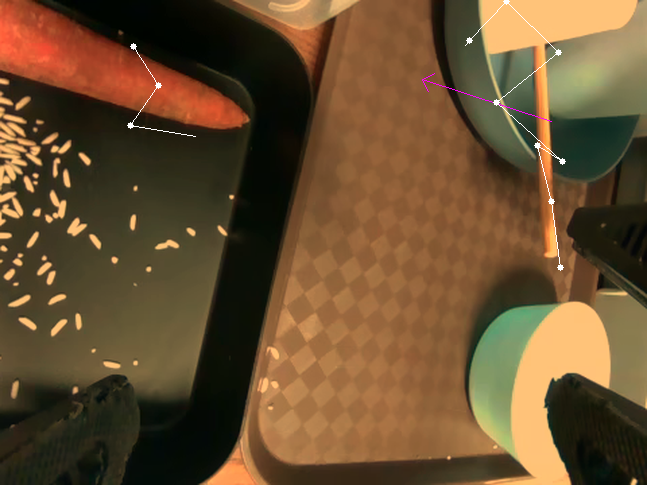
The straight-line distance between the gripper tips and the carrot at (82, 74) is 14.3 centimetres.
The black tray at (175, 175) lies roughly 13.5 centimetres from the fingertips.
